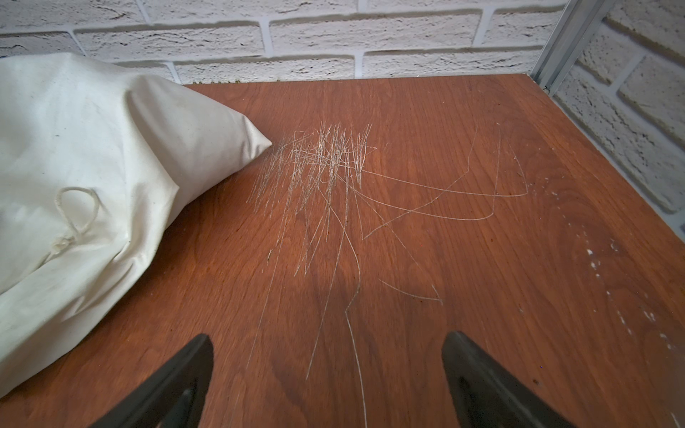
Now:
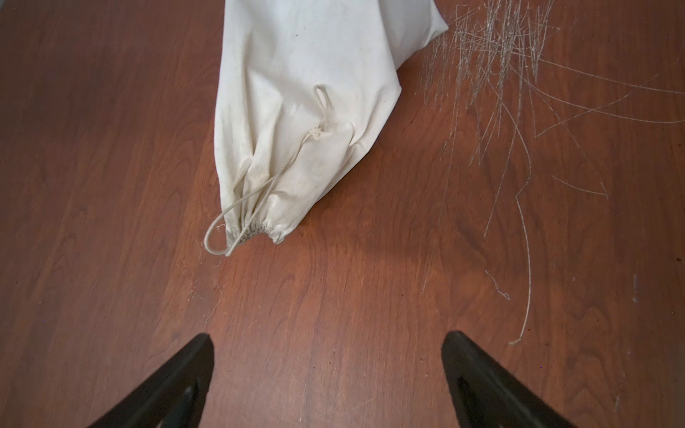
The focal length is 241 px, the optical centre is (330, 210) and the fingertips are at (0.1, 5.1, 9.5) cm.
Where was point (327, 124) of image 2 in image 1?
[93, 233]
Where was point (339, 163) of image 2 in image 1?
[82, 285]
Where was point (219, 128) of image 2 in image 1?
out of view
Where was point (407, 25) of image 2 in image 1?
[202, 133]
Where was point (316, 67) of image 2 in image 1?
[84, 168]
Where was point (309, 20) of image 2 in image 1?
[68, 120]
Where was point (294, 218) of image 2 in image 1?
out of view
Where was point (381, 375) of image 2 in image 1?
out of view
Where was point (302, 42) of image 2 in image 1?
[65, 143]
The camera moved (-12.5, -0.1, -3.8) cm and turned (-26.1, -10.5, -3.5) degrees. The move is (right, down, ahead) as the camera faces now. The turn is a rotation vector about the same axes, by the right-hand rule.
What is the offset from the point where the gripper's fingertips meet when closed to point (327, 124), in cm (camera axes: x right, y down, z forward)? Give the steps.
Same point in image 1: (93, 233)
Lens distortion: small
Corrected for the turn = (93, 233) rotated by (26.1, 10.5, 3.5) degrees = (157, 111)
Parallax in x = 157 − 327 = -170 px
Pixels from centre = 157 − 330 = -173 px
Depth = (focal length × move right − pixels from centre × move ahead) ÷ parallax = (241 × (-12.5) − (-173) × (-3.8)) ÷ (-170) = (-3012.5 − 657.4) ÷ (-170) = -3669.9 ÷ (-170) = 21.6 cm
Right of the camera ≈ -0.3 cm
Down from the camera ≈ -7.2 cm
Offset = (right, down, depth) − fingertips = (-0.3, -7.2, 21.6) − (0.1, 5.1, 9.5) = (-0.4, -12.3, 12.1) cm
Between the fingers? no
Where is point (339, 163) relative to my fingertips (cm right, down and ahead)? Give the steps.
Same point in image 1: (82, 285)
Lens distortion: small
Corrected for the turn = (82, 285) rotated by (26.1, 10.5, 3.5) degrees = (162, 158)
Parallax in x = 162 − 339 = -177 px
Pixels from centre = 162 − 330 = -168 px
Depth = (focal length × move right − pixels from centre × move ahead) ÷ parallax = (241 × (-12.5) − (-168) × (-3.8)) ÷ (-177) = (-3012.5 − 638.4) ÷ (-177) = -3650.9 ÷ (-177) = 20.6 cm
Right of the camera ≈ 0.8 cm
Down from the camera ≈ -3.7 cm
Offset = (right, down, depth) − fingertips = (0.8, -3.7, 20.6) − (0.1, 5.1, 9.5) = (0.7, -8.8, 11.1) cm
Between the fingers? no
